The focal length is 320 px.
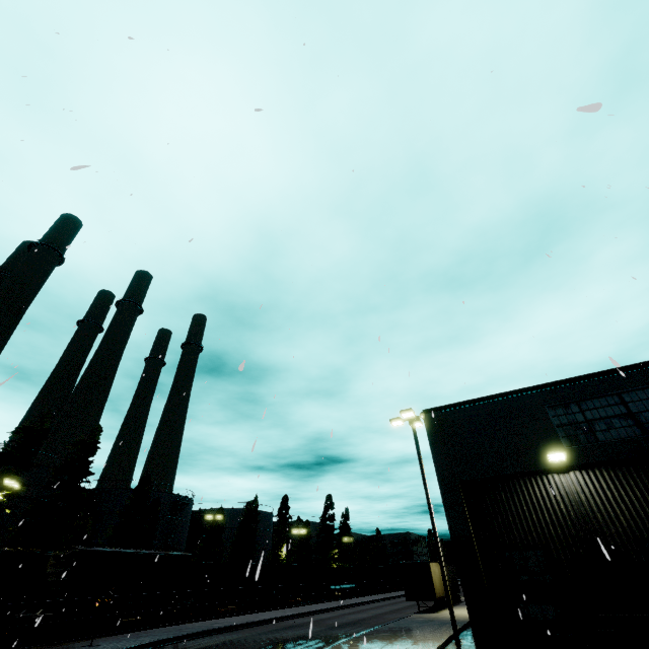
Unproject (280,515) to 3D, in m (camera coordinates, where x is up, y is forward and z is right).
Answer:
(-43.77, 74.31, -10.10)

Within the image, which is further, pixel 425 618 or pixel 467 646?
pixel 425 618

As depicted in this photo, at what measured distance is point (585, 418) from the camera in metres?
10.8

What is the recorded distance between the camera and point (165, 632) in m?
22.8

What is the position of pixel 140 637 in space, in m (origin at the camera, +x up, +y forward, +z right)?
(-20.49, 21.25, -12.05)

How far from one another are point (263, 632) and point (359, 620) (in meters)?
9.19

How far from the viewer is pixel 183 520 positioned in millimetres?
49625

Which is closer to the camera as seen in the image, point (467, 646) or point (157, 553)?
point (467, 646)

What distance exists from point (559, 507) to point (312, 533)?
80.6 m

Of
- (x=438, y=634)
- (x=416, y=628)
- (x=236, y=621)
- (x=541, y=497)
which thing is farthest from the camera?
(x=236, y=621)

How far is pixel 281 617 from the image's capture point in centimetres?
2945

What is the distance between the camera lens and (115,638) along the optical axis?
21328 mm

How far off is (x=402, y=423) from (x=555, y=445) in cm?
902

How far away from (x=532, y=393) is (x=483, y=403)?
1.69 metres

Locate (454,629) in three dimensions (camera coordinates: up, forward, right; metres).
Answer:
(-12.35, 13.15, 5.28)

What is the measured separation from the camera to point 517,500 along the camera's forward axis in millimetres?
10352

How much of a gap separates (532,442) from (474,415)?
199 cm

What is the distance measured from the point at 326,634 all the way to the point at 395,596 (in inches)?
1668

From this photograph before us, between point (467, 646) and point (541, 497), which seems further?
point (467, 646)

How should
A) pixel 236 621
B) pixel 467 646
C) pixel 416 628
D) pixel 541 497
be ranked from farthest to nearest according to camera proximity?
pixel 236 621 → pixel 416 628 → pixel 467 646 → pixel 541 497

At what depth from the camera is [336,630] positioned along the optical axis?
22625mm

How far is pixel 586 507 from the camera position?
953 cm

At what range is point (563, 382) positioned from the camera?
1140 centimetres
